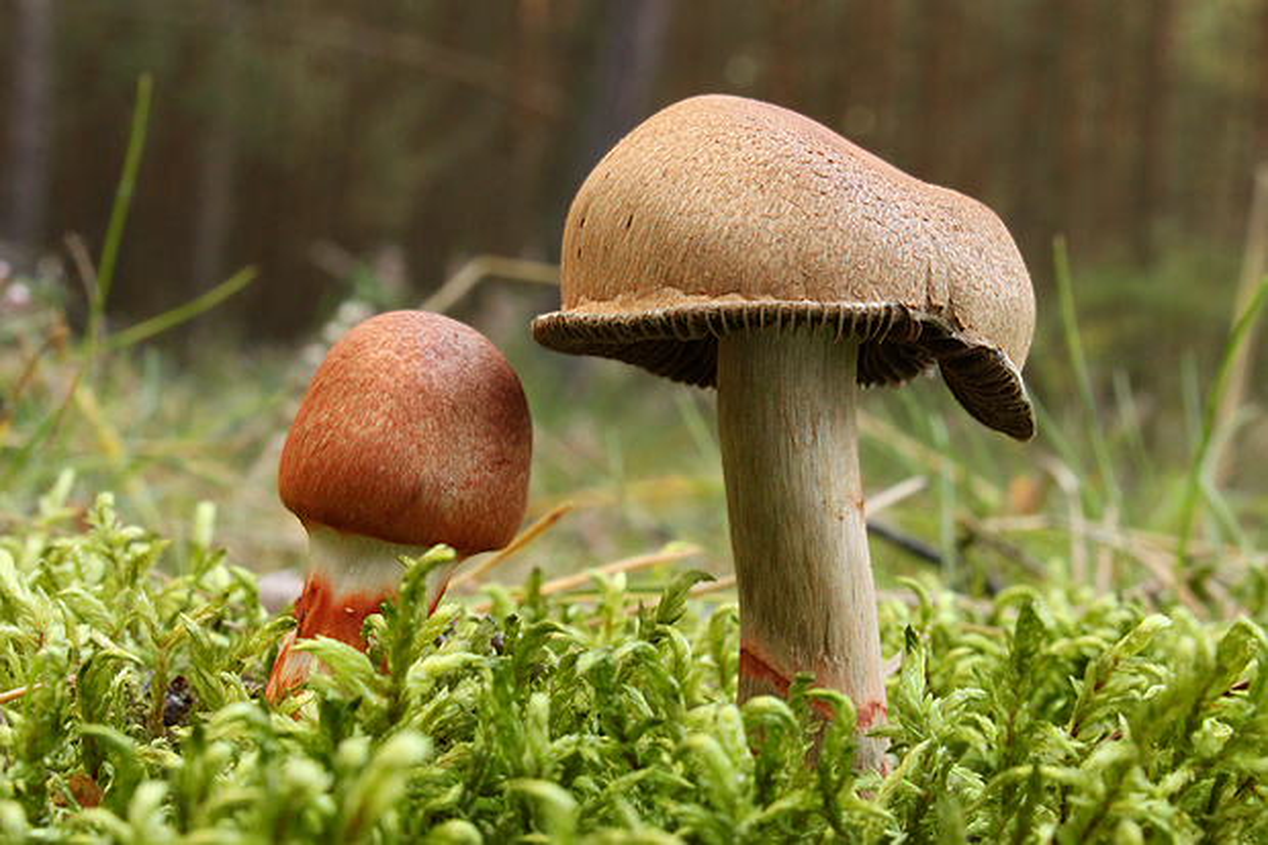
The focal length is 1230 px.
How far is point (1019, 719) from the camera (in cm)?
15.2
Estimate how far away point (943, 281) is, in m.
0.15
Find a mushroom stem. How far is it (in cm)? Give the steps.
Location: (800, 520)
Opposite edges: (772, 328), (857, 766)
Size in the image = √((857 − 772)² + (766 − 328)²) = 446 px
Physical size ≈ 6.0 cm
Depth = focal length × physical size ÷ size in the image = 1230 × 6.0 ÷ 446 = 16.5 cm
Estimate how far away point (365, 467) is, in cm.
15.0
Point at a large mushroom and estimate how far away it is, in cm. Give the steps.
Location: (792, 342)
Opposite edges: (731, 97), (878, 766)
Size in the image = √((878 − 731)² + (766 − 97)²) = 685 px
Physical size ≈ 8.6 cm
Depth = focal length × physical size ÷ size in the image = 1230 × 8.6 ÷ 685 = 15.4 cm
